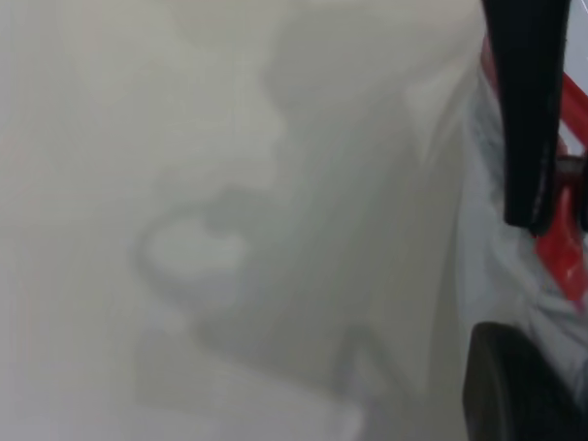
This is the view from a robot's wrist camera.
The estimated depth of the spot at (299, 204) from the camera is 28.5 cm.
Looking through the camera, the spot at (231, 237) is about 27.3 cm away.
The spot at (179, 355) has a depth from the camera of 24.5 cm.
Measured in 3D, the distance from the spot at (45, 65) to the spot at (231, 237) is 15.3 cm.
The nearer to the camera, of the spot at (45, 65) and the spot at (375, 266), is the spot at (375, 266).
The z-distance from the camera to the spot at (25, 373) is 24.3 cm.
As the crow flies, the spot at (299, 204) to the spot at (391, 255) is 5.0 cm.
